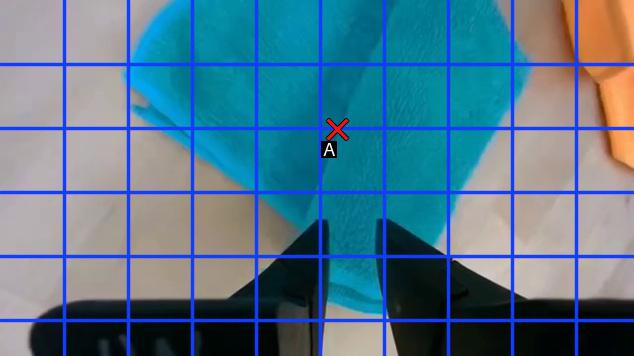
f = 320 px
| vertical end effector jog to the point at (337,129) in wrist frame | 2.7 cm up. |
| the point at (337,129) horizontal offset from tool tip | 0.2 cm to the left. |
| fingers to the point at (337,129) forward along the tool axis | 5.3 cm. |
